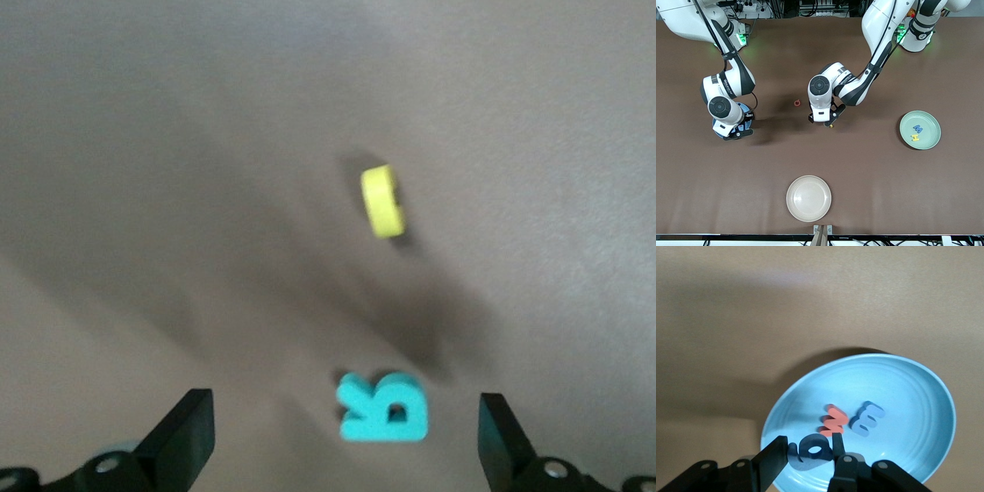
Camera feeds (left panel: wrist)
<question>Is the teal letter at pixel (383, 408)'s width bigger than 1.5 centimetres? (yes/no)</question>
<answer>Yes</answer>
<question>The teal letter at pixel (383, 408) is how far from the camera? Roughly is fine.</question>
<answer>17 centimetres</answer>
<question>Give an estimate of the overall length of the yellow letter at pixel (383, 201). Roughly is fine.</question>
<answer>2 centimetres</answer>
